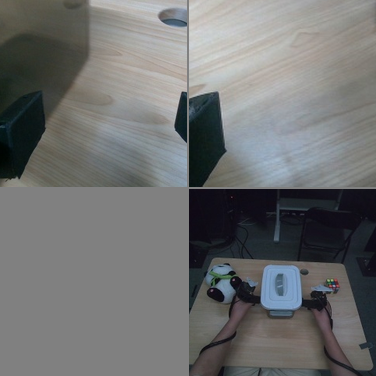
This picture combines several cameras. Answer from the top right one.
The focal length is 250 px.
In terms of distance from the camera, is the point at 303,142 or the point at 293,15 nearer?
the point at 303,142

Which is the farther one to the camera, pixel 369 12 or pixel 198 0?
pixel 198 0

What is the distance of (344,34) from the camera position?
0.170m

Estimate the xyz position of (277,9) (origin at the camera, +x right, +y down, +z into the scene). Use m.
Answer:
(-0.003, -0.064, 0.195)

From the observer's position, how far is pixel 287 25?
0.184m

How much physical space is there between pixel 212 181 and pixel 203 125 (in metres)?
0.068

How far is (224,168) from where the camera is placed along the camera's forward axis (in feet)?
0.467

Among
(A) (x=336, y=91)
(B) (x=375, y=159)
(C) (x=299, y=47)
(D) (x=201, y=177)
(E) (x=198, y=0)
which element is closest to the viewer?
(D) (x=201, y=177)

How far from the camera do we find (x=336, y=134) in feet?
0.449

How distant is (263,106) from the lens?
156mm

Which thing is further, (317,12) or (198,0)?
(198,0)

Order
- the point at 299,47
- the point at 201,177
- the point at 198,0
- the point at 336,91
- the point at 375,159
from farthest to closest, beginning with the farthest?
the point at 198,0, the point at 299,47, the point at 336,91, the point at 375,159, the point at 201,177

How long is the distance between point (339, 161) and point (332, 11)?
111 millimetres

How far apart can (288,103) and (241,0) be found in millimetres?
105

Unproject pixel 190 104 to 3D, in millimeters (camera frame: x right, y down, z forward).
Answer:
(-30, 4, 86)

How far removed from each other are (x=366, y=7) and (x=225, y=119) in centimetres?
12.5

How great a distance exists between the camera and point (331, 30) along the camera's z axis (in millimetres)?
174

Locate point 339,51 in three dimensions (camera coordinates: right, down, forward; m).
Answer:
(0.038, -0.028, 0.164)

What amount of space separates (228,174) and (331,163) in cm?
5.6

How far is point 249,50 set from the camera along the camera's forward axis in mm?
181

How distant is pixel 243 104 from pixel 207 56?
5.2 centimetres

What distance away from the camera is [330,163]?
0.130m

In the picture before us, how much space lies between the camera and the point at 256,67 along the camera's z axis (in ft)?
0.564
